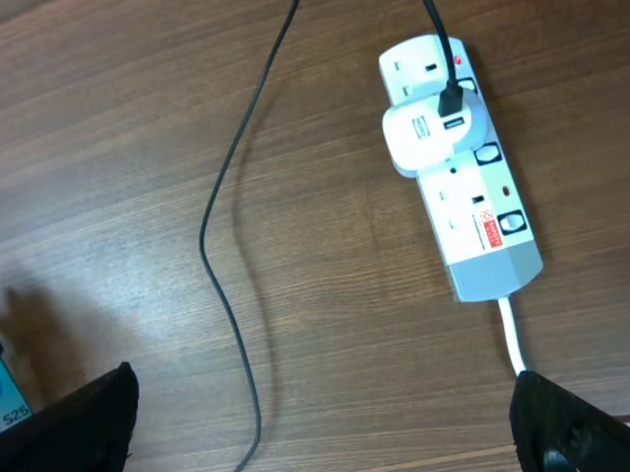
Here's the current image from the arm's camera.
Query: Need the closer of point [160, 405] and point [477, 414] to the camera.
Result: point [477, 414]
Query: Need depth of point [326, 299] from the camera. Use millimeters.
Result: about 351 mm
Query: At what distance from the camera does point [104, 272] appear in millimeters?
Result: about 399 mm
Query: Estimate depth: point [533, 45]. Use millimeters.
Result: about 331 mm
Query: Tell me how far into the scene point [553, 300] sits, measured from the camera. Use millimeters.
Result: about 313 mm
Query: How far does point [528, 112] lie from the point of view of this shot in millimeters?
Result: about 328 mm
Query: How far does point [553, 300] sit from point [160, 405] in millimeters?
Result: about 335 mm
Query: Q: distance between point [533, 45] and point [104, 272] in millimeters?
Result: about 419 mm
